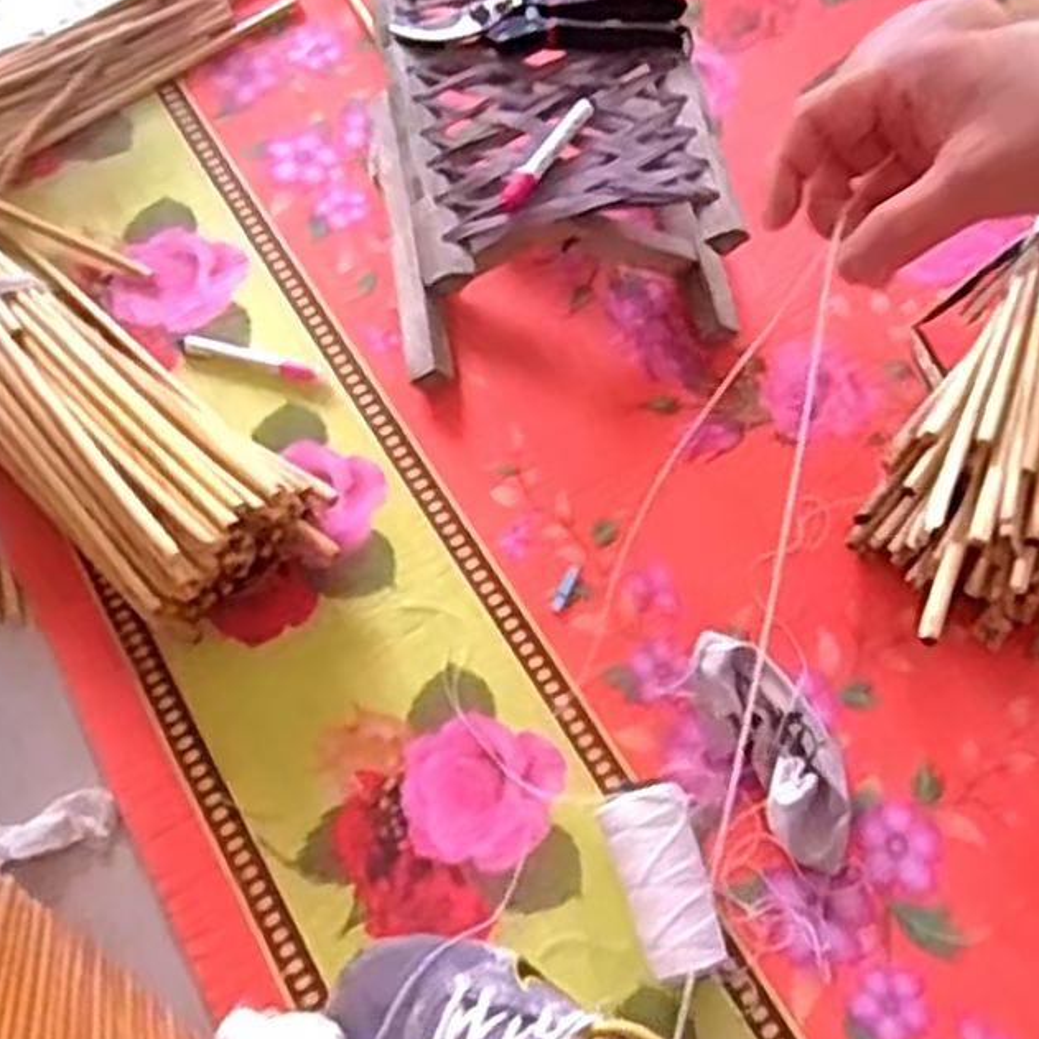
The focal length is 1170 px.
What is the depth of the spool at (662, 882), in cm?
71.7
